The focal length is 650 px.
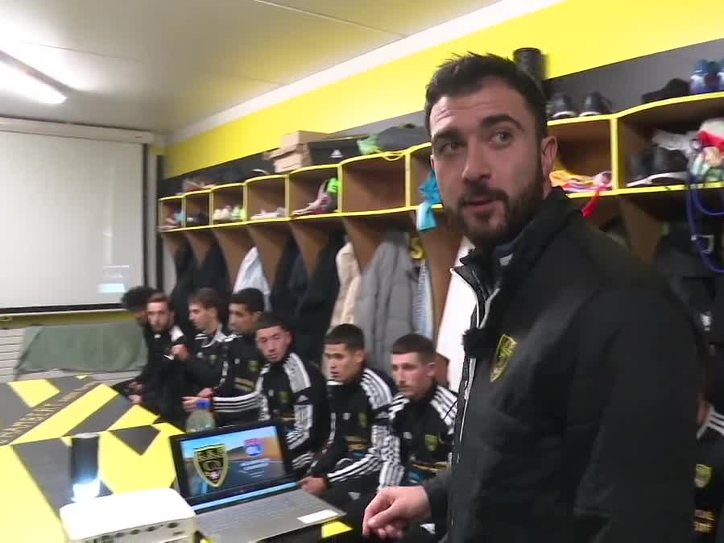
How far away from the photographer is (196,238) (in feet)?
16.8

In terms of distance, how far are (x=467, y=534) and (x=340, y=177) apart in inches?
99.3

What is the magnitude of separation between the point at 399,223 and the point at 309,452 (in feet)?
3.96

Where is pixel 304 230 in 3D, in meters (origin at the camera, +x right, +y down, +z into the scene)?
(-0.32, -0.23, 3.69)

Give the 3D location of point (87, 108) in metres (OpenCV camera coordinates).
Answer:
(-2.02, -1.20, 4.92)

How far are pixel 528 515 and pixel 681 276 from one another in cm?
158

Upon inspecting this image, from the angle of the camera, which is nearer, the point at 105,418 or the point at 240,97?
the point at 105,418

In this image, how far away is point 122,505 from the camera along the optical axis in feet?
4.37

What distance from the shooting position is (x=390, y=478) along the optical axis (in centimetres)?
248

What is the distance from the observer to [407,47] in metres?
3.30

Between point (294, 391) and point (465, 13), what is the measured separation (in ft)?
6.29

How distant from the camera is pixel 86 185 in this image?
5.46 metres

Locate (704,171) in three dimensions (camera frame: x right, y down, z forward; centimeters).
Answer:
(100, -29, 184)

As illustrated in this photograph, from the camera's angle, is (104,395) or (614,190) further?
(104,395)

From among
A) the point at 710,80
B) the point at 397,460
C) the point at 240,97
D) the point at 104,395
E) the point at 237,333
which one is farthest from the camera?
the point at 240,97

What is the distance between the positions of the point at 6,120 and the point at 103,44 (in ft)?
7.00

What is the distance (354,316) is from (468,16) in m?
1.51

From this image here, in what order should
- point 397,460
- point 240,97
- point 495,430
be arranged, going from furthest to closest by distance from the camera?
point 240,97, point 397,460, point 495,430

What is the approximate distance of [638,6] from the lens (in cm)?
230

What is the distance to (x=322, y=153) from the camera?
3414 millimetres

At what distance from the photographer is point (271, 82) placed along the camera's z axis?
13.8 ft

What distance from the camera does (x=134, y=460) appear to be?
84.7 inches

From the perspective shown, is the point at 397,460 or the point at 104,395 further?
the point at 104,395
